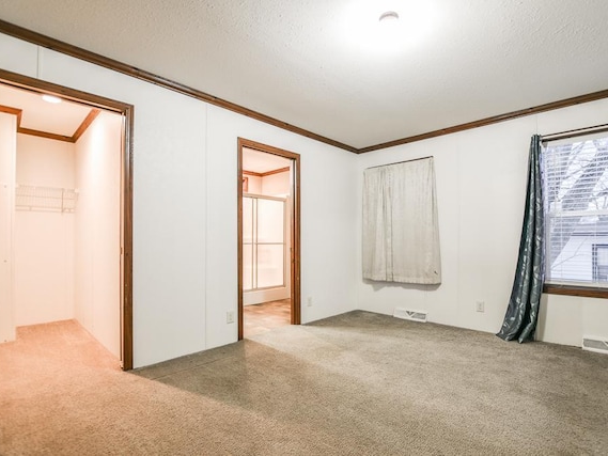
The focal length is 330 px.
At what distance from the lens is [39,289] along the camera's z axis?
434cm

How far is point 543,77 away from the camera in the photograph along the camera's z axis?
272 centimetres

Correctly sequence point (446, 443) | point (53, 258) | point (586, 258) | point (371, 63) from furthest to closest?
point (53, 258)
point (586, 258)
point (371, 63)
point (446, 443)

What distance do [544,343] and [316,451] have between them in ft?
9.12

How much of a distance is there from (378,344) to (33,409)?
2652 millimetres

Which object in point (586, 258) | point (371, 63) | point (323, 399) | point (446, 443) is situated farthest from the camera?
point (586, 258)

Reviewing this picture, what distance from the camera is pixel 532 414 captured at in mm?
1915

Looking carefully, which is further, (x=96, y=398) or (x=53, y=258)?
(x=53, y=258)

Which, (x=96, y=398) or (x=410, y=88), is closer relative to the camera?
(x=96, y=398)

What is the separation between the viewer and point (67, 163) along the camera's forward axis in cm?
464

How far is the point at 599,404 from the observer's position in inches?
79.3

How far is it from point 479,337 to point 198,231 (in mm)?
3036

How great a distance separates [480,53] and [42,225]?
5174 mm

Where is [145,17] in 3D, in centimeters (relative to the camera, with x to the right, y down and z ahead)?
(-97, -130, 210)

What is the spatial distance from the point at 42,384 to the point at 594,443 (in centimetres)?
341

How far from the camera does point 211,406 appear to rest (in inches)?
82.6

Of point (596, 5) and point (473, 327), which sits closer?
point (596, 5)

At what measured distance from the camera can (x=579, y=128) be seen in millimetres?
3102

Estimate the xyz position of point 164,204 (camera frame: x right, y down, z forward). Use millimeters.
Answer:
(-1183, -200, 2893)

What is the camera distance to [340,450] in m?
1.64

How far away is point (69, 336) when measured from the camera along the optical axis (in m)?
3.71

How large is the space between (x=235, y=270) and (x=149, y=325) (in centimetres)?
92

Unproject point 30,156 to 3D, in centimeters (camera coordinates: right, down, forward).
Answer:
(-345, -91, 439)
